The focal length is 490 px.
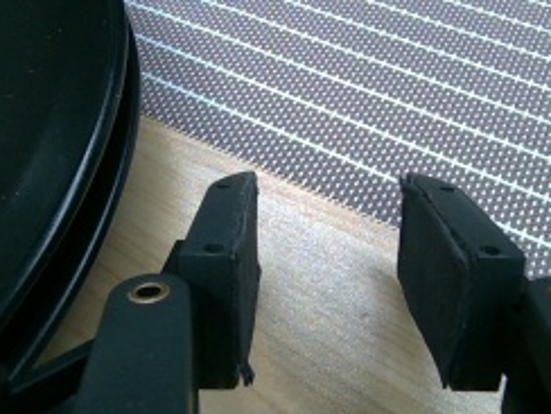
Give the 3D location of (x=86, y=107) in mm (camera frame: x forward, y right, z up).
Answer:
(97, -37, 20)

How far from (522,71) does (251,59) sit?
8.2 cm

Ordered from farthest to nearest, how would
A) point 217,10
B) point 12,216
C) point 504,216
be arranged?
1. point 217,10
2. point 504,216
3. point 12,216

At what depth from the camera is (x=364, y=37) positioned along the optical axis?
0.510 ft

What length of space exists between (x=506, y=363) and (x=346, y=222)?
5.8cm

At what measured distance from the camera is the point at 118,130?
100 mm

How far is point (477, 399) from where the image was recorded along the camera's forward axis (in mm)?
100

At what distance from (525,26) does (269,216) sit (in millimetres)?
106

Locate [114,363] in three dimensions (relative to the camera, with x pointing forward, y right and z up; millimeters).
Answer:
(56, -18, -18)

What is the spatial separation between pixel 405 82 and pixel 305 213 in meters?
0.05

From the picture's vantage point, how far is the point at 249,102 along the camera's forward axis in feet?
0.47

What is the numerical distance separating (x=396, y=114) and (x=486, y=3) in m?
0.06

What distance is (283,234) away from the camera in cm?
12.2

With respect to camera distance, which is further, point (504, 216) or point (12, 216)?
point (504, 216)

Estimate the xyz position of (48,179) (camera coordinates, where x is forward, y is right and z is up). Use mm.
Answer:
(93, -43, 5)

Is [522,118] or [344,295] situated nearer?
[344,295]

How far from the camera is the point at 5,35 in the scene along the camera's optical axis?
13.2 cm

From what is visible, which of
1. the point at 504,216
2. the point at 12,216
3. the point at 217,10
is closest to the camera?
the point at 12,216

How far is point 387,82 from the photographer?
14.5cm

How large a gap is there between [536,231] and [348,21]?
89 millimetres

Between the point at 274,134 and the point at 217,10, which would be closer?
the point at 274,134

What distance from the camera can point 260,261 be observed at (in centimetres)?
11.8

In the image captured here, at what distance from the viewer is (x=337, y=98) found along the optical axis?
0.14m
